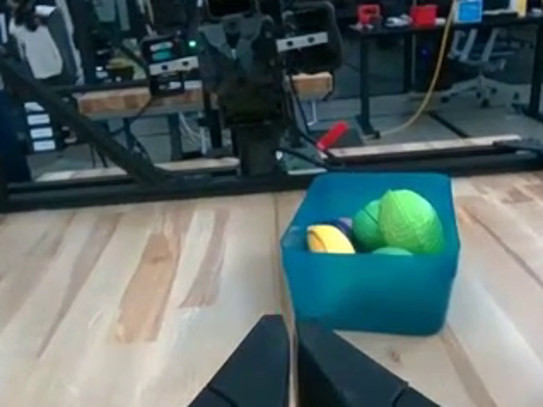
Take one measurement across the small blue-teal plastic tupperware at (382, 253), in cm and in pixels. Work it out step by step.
True span: about 11.9 cm
Edge pixels: (282, 253), (458, 253)
Span in pixels = 458 - 282 = 176 px
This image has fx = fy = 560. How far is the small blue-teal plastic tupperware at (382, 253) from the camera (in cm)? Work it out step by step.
Distance = focal length * true span / span in pixels = 560 * 11.9 / 176 = 37.9 cm
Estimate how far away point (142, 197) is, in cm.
72.4
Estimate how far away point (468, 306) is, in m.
0.427
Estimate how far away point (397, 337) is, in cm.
39.9
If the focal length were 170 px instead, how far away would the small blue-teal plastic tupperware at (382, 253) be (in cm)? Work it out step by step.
Distance = focal length * true span / span in pixels = 170 * 11.9 / 176 = 11.5 cm
